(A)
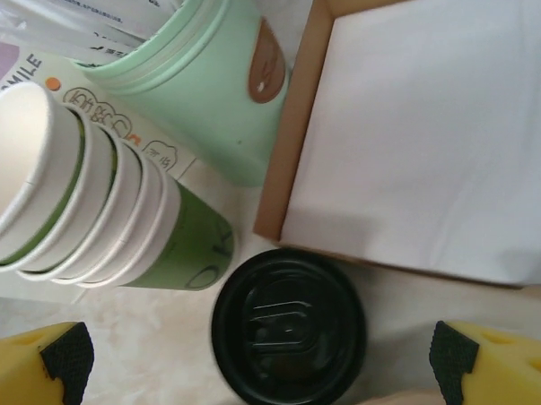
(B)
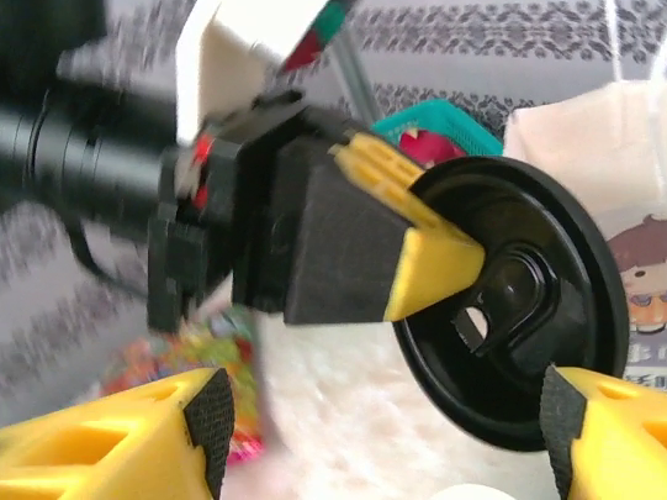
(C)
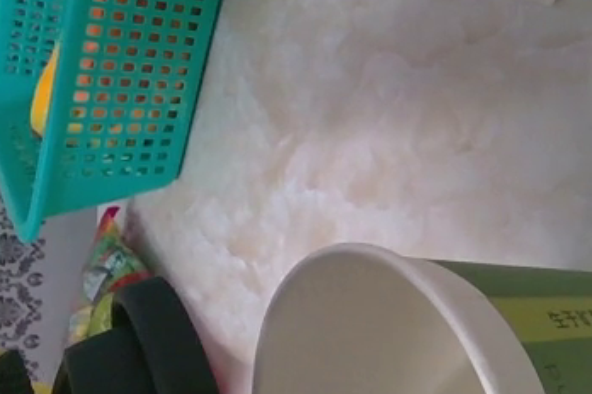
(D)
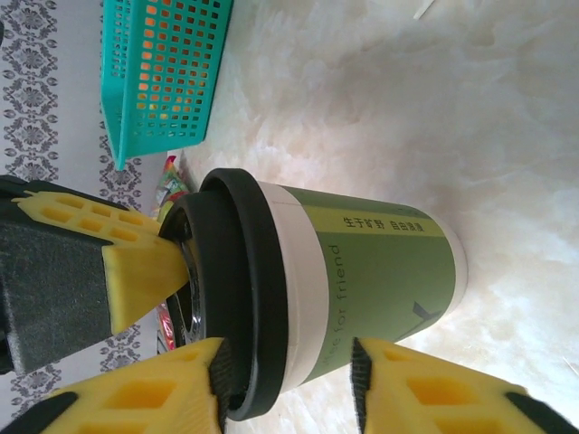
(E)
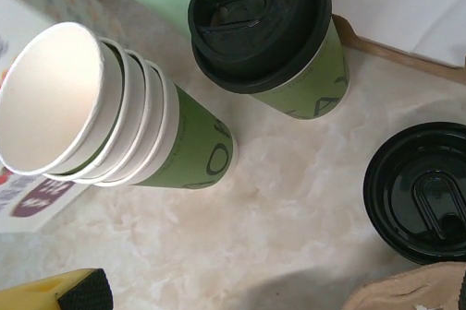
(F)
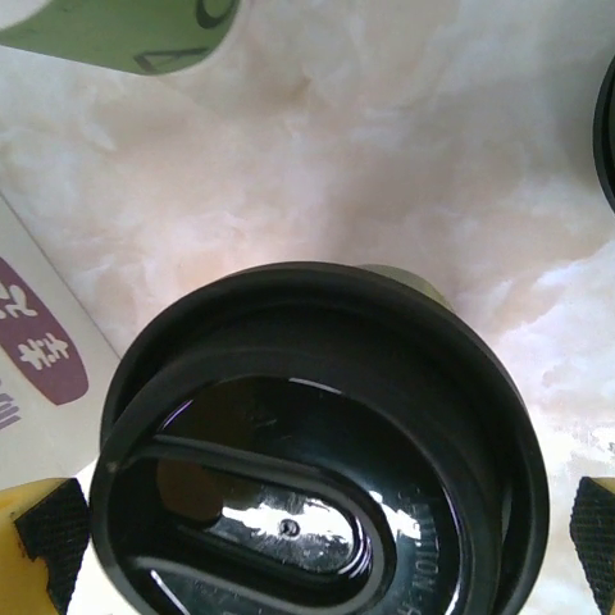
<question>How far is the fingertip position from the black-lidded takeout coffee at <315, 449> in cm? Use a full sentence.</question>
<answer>From the fingertips, the distance to the black-lidded takeout coffee at <315, 449> comes to 1.1 centimeters.</answer>
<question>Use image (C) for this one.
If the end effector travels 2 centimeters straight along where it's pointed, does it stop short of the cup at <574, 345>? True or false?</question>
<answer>True</answer>
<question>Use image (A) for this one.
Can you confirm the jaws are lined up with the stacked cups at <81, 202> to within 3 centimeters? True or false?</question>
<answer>False</answer>
